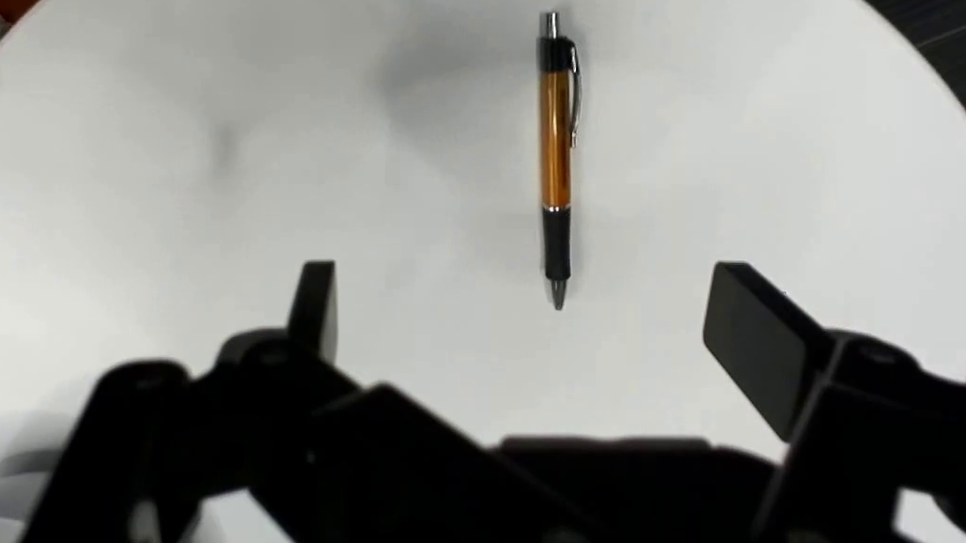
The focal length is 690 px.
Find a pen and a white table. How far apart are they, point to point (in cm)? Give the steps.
Pen: pixel (556, 141), depth ≈ 32.4 cm
White table: pixel (102, 189), depth ≈ 33.8 cm
Gap across the image ≈ 22.0 cm
Depth gap = 33.8 − 32.4 = 1.4 cm
Distance = √(gap across the image² + depth gap²) = √(22.0² + 1.4²) = 22.0 cm
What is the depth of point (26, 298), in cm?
36.2
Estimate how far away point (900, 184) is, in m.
0.330
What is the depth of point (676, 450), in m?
0.095
